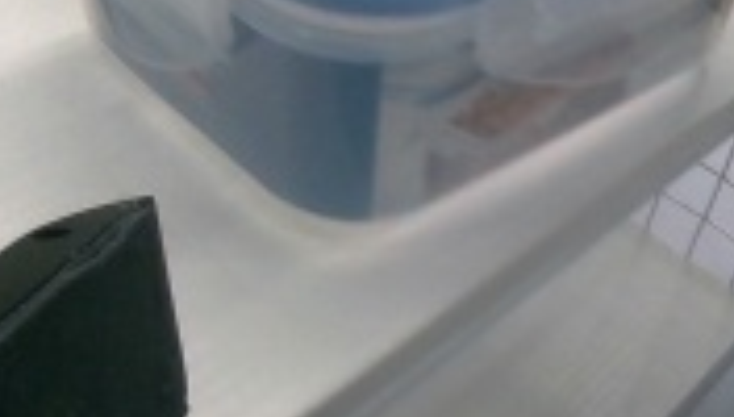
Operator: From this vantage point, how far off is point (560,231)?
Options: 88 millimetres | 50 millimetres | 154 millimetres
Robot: 154 millimetres
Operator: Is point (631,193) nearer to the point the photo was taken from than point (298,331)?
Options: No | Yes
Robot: No
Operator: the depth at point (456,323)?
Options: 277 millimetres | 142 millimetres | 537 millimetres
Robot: 142 millimetres
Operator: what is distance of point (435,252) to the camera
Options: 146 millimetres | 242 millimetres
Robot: 146 millimetres
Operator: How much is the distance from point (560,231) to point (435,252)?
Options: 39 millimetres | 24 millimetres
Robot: 24 millimetres
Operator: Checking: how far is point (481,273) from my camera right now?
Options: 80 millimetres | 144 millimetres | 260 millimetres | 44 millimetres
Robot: 144 millimetres
